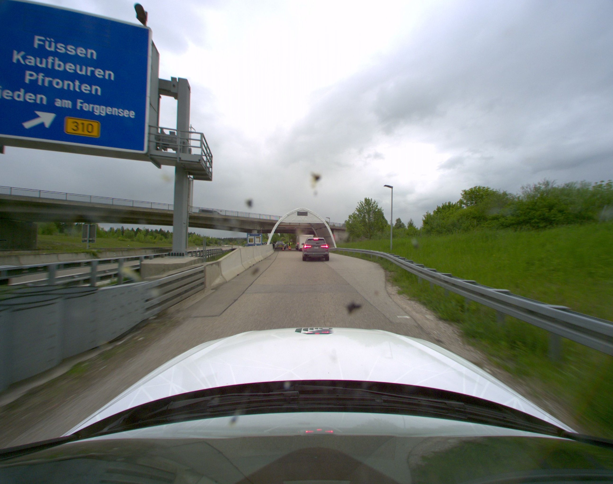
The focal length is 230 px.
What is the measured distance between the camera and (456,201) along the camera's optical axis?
31888 mm

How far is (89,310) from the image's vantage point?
311 centimetres

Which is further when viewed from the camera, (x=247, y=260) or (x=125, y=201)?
(x=125, y=201)

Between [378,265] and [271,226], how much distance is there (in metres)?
43.3

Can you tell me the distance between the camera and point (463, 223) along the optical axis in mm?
20683

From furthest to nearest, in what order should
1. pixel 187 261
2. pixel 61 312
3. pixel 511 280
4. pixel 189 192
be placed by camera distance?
1. pixel 189 192
2. pixel 187 261
3. pixel 511 280
4. pixel 61 312

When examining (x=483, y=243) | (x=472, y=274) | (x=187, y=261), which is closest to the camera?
(x=472, y=274)

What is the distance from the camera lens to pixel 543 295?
194 inches

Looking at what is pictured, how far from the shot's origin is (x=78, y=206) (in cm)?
3373

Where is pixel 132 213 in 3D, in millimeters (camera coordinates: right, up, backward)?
(-30244, 4616, -38928)

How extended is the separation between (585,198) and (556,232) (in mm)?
8958

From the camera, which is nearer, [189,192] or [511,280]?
[511,280]

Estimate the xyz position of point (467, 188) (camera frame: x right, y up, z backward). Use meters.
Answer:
(20.99, 6.89, -30.78)

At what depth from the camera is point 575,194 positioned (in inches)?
576

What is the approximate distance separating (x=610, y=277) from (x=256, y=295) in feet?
25.9

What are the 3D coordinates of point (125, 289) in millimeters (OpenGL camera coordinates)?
(-2988, -778, -3697)

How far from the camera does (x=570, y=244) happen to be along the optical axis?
22.4 ft

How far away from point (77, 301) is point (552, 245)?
453 inches

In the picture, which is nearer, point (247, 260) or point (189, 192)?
point (189, 192)

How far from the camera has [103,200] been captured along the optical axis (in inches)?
1396

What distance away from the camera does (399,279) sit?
8.53 meters

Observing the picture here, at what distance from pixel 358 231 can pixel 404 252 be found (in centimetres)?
2956

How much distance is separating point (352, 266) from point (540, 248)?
7.78 m
